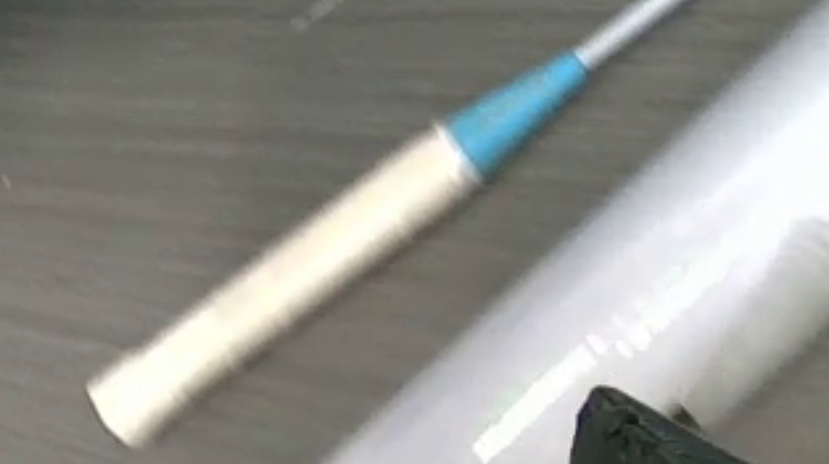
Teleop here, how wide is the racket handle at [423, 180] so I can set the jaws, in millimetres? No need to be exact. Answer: Approx. 26 mm.
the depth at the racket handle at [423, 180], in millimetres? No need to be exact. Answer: Approx. 350 mm.
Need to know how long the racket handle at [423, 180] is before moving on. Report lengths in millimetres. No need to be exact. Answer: Approx. 158 mm.
